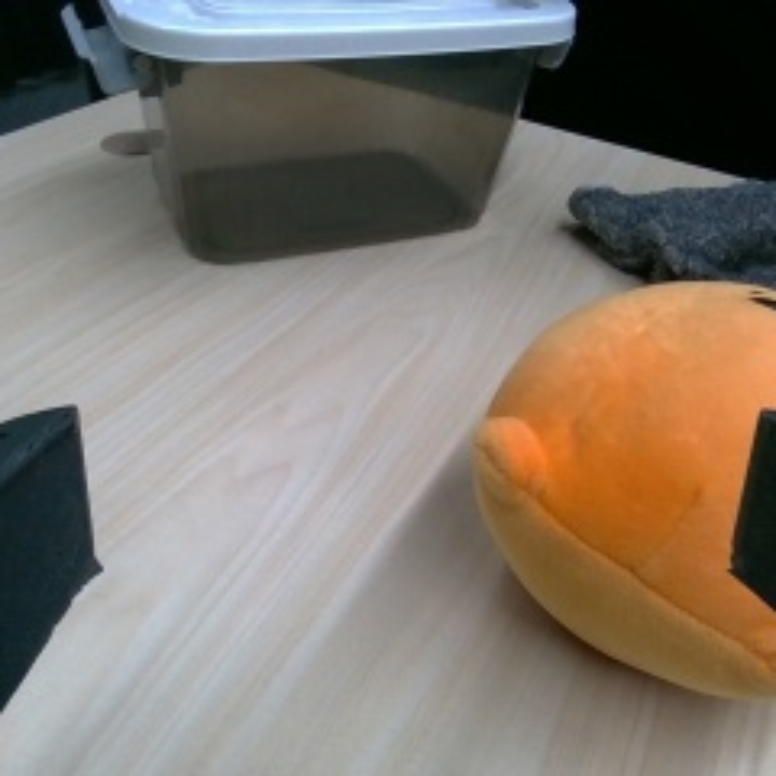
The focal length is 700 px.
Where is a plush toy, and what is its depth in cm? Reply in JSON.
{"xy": [683, 470], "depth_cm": 17.7}
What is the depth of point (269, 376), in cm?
33.0
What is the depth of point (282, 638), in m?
0.229
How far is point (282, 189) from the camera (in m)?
0.389
